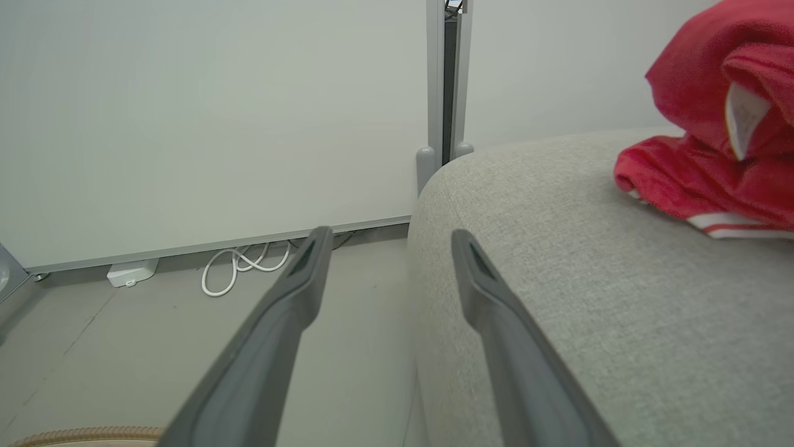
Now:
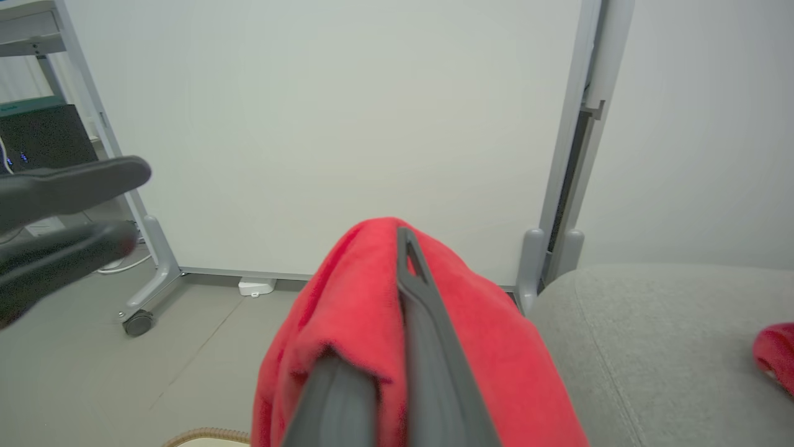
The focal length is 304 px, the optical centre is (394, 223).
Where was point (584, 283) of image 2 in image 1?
[453, 168]
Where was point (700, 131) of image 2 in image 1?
[565, 16]
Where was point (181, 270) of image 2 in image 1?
[29, 273]
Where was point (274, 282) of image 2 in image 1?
[155, 263]
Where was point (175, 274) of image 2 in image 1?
[21, 278]
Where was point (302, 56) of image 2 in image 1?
out of view
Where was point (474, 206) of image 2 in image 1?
[357, 130]
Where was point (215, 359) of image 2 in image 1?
[82, 363]
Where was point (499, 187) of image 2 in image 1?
[378, 104]
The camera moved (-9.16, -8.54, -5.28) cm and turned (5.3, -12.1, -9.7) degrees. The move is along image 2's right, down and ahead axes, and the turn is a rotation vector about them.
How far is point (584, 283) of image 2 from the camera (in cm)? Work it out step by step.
Same point in image 1: (453, 168)
Lens distortion: small
Without the rotation = (453, 168) rotated by (-5.3, 12.1, 9.7) degrees = (529, 211)
Shift in y = 211 − 283 = -72 px
Pixels from centre = 211 − 223 = -12 px
Depth = (focal length × move down − pixels from centre × move ahead) ÷ shift = (304 × (-8.54) − (-12) × (-5.28)) ÷ (-72) = (-2596.16 − 63.36) ÷ (-72) = -2659.52 ÷ (-72) = 36.9 cm
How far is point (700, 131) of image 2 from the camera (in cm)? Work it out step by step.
Same point in image 1: (565, 16)
Lens distortion: too large to triangulate
Estimated depth ≈ 50.8 cm
